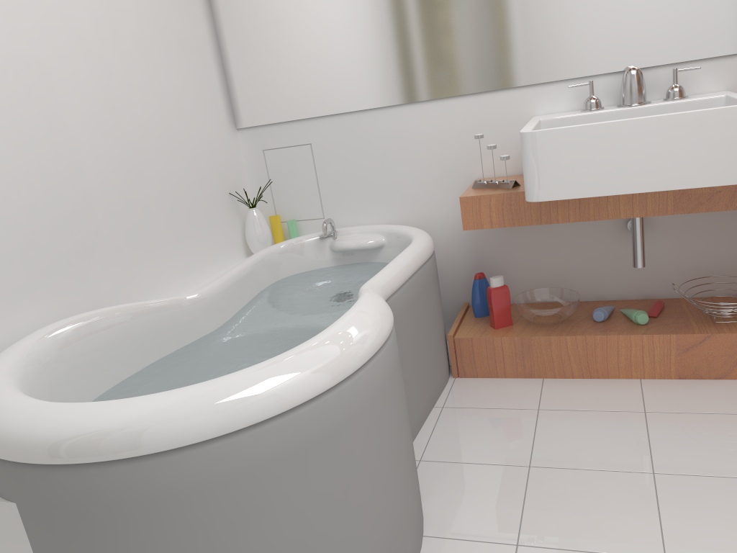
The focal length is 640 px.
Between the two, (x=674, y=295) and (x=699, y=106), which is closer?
(x=699, y=106)

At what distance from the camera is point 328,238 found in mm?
2719

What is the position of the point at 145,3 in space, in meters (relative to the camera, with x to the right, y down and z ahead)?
(-0.81, -0.98, 2.30)

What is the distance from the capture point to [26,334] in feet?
5.79

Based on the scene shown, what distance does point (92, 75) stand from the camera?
2042 millimetres

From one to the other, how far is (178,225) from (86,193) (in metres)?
0.46

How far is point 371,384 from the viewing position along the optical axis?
1348 millimetres

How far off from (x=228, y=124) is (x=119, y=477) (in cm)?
196

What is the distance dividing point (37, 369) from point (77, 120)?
0.83 metres

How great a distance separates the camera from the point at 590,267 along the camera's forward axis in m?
2.55

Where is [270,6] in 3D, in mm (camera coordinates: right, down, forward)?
(-399, -1104, 2614)

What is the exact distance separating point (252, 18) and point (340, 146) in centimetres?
64

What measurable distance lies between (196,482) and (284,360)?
0.87 feet

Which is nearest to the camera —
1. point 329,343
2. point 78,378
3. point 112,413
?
point 112,413

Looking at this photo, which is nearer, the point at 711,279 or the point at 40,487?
the point at 40,487

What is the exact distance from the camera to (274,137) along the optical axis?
2803 mm

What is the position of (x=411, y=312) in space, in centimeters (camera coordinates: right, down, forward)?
(14, 12, 211)

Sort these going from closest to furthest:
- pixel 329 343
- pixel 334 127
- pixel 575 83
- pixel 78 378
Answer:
pixel 329 343 → pixel 78 378 → pixel 575 83 → pixel 334 127

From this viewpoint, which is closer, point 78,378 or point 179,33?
point 78,378

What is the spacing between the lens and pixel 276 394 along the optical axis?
1.17 metres

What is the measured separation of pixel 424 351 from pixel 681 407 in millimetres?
841

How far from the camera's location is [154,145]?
2.31 metres

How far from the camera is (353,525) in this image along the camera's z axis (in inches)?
51.9
